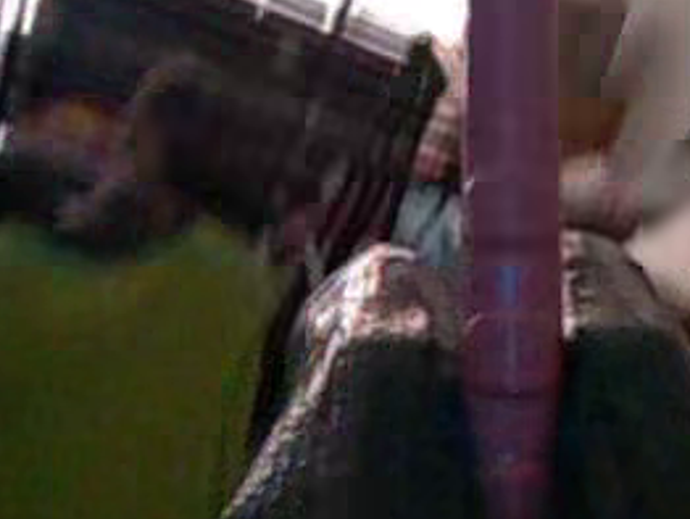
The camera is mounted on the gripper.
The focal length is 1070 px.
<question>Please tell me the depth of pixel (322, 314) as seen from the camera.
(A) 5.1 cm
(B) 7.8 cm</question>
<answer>(B)</answer>
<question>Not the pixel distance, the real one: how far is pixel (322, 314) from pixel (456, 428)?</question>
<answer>1.5 cm</answer>
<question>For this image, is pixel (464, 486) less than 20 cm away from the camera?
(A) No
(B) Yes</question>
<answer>(B)</answer>
